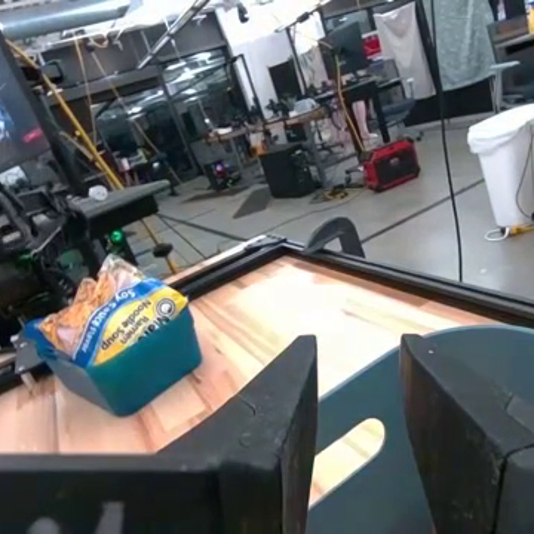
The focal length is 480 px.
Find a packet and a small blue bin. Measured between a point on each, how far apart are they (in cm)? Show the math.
Packet: pixel (125, 303), depth ≈ 49.4 cm
Small blue bin: pixel (122, 383), depth ≈ 47.8 cm
Difference in the image plane ≈ 7.9 cm
Depth difference = 49.4 - 47.8 = 1.6 cm
Distance = √(difference in the image plane² + depth difference²) = √(7.9² + 1.6²) = 8.1 cm
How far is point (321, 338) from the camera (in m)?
0.52
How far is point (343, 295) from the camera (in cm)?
60.2
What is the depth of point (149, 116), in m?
5.30
